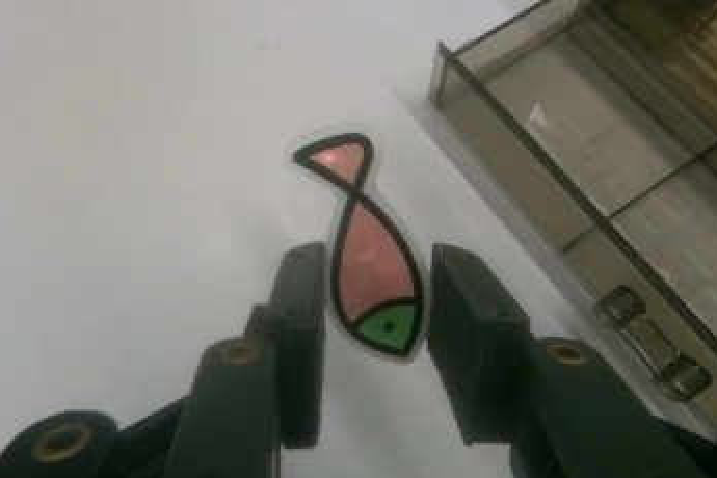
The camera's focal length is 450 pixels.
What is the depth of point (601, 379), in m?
0.063
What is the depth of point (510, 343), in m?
0.072
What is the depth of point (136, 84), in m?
0.190
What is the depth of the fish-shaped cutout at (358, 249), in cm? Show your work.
True span ≈ 1.5 cm
Endpoints: (333, 257), (403, 237)
Span in pixels = √((403 − 333)² + (257 − 237)²) = 73 px
Distance from the camera = focal length × true span / span in pixels = 450 × 1.5 / 73 = 9.2 cm
